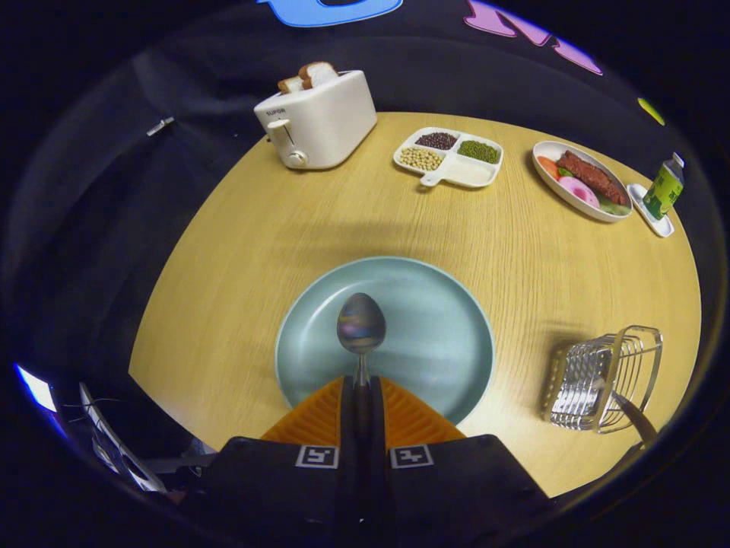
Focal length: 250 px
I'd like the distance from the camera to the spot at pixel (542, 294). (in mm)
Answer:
~221 mm
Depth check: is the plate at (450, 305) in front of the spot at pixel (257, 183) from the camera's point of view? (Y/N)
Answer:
Y
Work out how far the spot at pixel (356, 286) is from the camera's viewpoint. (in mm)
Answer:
~259 mm
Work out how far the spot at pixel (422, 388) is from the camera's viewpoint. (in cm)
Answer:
~20 cm
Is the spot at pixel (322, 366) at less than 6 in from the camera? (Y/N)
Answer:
N
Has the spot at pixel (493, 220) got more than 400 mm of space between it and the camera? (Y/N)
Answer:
N
